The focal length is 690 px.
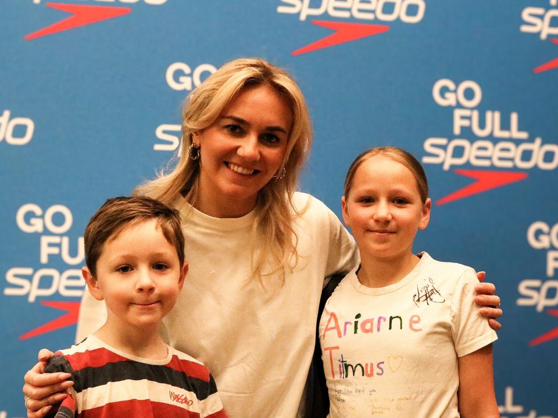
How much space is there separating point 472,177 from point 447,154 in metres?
0.13

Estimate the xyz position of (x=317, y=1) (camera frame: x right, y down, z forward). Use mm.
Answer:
(134, -732, 2440)

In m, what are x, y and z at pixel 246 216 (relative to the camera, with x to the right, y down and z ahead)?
(-0.08, 0.02, 1.81)

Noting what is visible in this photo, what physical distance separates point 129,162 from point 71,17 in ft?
1.71

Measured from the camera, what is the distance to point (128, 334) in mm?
1451

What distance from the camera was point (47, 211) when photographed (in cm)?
231

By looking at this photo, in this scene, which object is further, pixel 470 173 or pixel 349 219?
pixel 470 173

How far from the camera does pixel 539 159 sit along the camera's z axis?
8.41 feet

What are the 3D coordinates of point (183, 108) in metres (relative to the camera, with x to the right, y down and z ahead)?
(-0.26, -0.27, 1.88)

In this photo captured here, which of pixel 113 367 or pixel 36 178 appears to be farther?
pixel 36 178

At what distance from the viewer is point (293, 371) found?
1783 millimetres

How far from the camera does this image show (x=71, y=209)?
2329 mm

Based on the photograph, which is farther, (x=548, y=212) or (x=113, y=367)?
(x=548, y=212)

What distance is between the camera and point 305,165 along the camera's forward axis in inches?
75.4

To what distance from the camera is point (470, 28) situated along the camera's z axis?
2.54 m

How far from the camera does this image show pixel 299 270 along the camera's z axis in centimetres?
184

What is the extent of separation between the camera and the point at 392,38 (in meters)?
2.49

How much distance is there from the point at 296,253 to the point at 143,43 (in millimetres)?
997

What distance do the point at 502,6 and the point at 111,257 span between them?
6.03 feet

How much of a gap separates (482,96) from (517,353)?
95 cm

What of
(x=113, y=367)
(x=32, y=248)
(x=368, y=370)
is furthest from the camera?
(x=32, y=248)

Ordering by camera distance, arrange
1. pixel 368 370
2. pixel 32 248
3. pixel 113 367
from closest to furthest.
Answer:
pixel 113 367 < pixel 368 370 < pixel 32 248

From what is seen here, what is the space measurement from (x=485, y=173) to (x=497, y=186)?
2.6 inches
